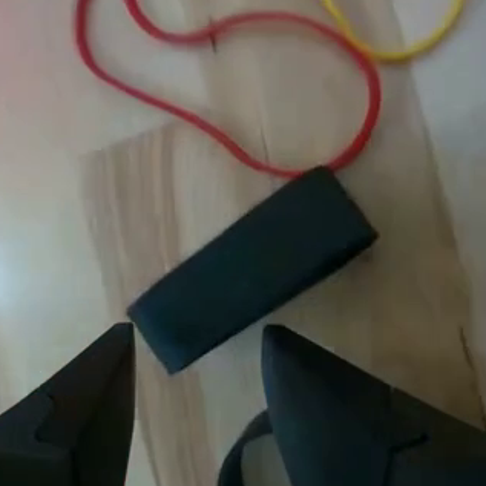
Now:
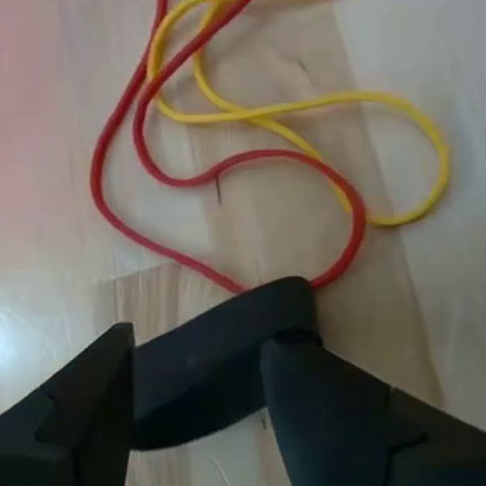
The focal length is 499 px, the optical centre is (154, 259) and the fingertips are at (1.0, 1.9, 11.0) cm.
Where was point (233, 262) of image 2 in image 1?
[232, 117]
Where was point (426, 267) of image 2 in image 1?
[446, 120]
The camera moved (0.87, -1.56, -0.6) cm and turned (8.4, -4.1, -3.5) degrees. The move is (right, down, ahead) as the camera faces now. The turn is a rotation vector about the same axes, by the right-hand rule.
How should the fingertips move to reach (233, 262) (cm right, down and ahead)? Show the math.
Same point in image 1: (232, 117)
Lens distortion: small
Without the rotation = (232, 117) rotated by (-8.4, 4.1, 3.5) degrees = (272, 198)
Shift in y = 198 - 262 = -64 px
Pixels from centre = 198 - 259 = -61 px
Depth = (focal length · move down - pixels from centre · move ahead) / shift = (499 · (-1.56) - (-61) · (-0.6)) / (-64) = (-778.44 - 36.6) / (-64) = -815.04 / (-64) = 12.7 cm
Right of the camera = (x - centre x) · depth / focal length = (233 - 154) · 12.7 / 499 = 2.0 cm
Down from the camera = (y - centre y) · depth / focal length = (262 - 259) · 12.7 / 499 = 0.1 cm
Offset = (right, down, depth) - fingertips = (2.0, 0.1, 12.7) - (1.0, 1.9, 11.0) = (1.0, -1.8, 1.7) cm
Between the fingers? no
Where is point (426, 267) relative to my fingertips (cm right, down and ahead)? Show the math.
Same point in image 1: (446, 120)
Lens distortion: small
Without the rotation = (446, 120) rotated by (-8.4, 4.1, 3.5) degrees = (493, 211)
Shift in x = 493 - 426 = 67 px
Pixels from centre = 493 - 154 = 339 px
Depth = (focal length · move right - pixels from centre · move ahead) / shift = (499 · 0.87 - 339 · (-0.6)) / 67 = (434.13 - (-203.4)) / 67 = 637.53 / 67 = 9.5 cm
Right of the camera = (x - centre x) · depth / focal length = (426 - 154) · 9.5 / 499 = 5.2 cm
Down from the camera = (y - centre y) · depth / focal length = (267 - 259) · 9.5 / 499 = 0.2 cm
Offset = (right, down, depth) - fingertips = (5.2, 0.2, 9.5) - (1.0, 1.9, 11.0) = (4.2, -1.7, -1.5) cm
Between the fingers? no
